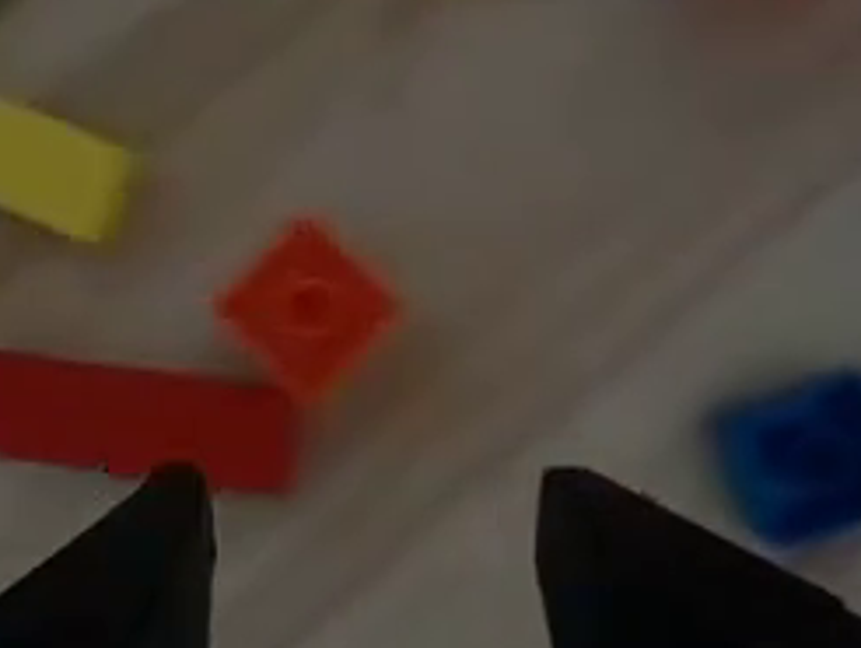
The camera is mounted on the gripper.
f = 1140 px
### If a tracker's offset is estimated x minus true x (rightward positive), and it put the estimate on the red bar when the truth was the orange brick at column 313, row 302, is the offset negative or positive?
negative

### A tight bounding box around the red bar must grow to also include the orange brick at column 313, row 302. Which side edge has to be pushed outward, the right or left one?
right

